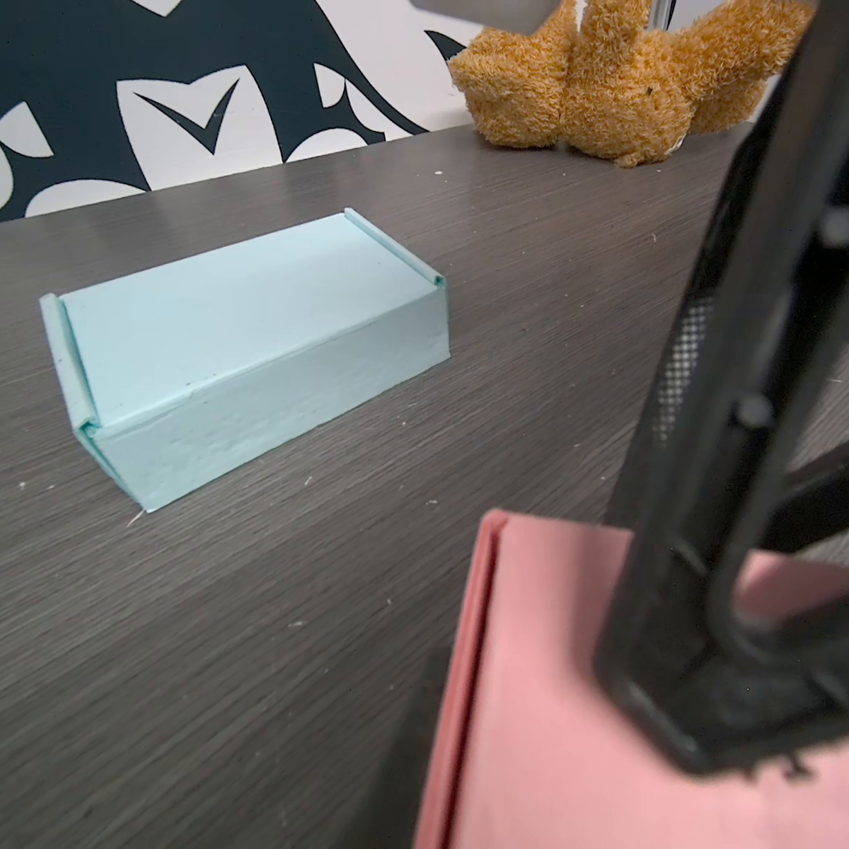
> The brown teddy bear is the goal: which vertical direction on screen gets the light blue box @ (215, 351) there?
Up.
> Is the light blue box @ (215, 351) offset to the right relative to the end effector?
No.
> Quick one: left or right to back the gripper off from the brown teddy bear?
Left.
